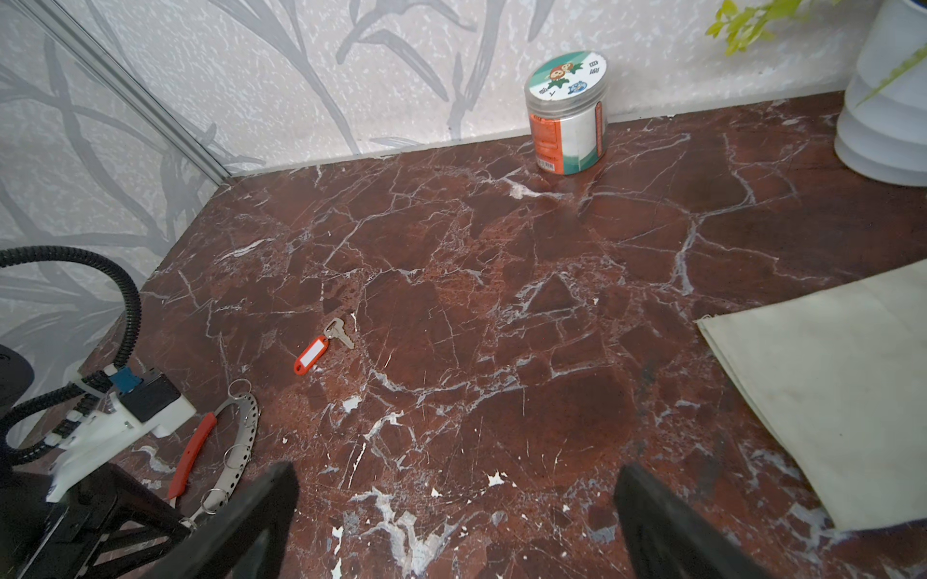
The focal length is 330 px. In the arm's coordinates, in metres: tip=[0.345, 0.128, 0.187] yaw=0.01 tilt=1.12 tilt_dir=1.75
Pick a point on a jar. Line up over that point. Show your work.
Jar: at (565, 89)
Spot straight below the gripper: (533, 516)
Gap right in the picture ≈ 0.095 m
Gap up in the picture ≈ 0.325 m
Picture right, in the arm's axes = (cos(yaw), sin(yaw)) = (cos(0.01), sin(0.01)) = (1.000, 0.010)
Picture up, in the arm's axes = (-sin(yaw), cos(yaw)) = (-0.010, 1.000)
Move = gap right × picture right + gap up × picture up = 0.095 × (1.000, 0.010) + 0.325 × (-0.010, 1.000) = (0.092, 0.326) m
Target = tip + move = (0.345, 0.128) + (0.092, 0.326) = (0.437, 0.454) m
Length of the move = √(0.092² + 0.326²) = 0.339 m
Already lined up (within 0.02 m)? 0.339 ≥ 0.02, so no
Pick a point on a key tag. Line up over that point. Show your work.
Key tag: at (316, 348)
Spot straight below the gripper: (533, 516)
Gap right in the picture ≈ -0.220 m
Gap up in the picture ≈ 0.157 m
Picture right, in the arm's axes = (cos(yaw), sin(yaw)) = (cos(0.01), sin(0.01)) = (1.000, 0.010)
Picture up, in the arm's axes = (-sin(yaw), cos(yaw)) = (-0.010, 1.000)
Move = gap right × picture right + gap up × picture up = -0.220 × (1.000, 0.010) + 0.157 × (-0.010, 1.000) = (-0.222, 0.155) m
Target = tip + move = (0.345, 0.128) + (-0.222, 0.155) = (0.123, 0.283) m
Length of the move = √((-0.222)² + 0.155²) = 0.271 m
Already lined up (within 0.02 m)? 0.271 ≥ 0.02, so no
